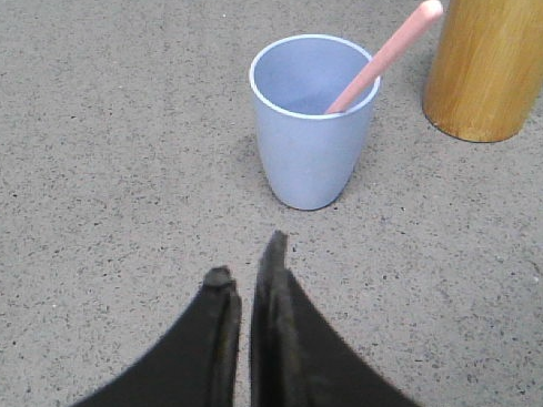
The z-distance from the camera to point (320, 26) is 53 centimeters.
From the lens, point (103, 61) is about 50 centimeters away.
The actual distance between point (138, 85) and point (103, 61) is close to 5 centimeters.
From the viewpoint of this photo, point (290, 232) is 38 centimeters away.
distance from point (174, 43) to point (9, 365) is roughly 32 centimeters
